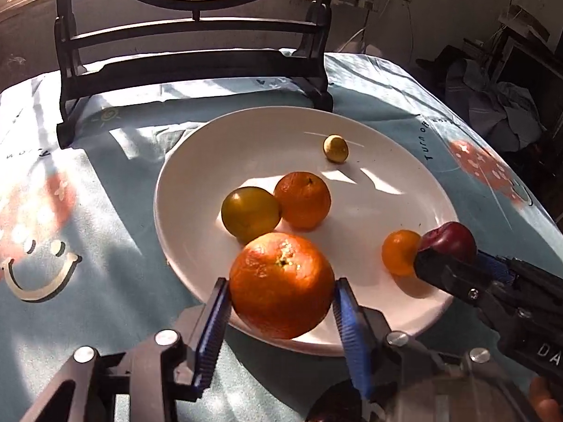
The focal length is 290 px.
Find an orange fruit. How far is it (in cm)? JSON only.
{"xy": [282, 280], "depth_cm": 10.3}
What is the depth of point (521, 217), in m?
0.283
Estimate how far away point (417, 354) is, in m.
0.067
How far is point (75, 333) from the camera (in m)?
0.140
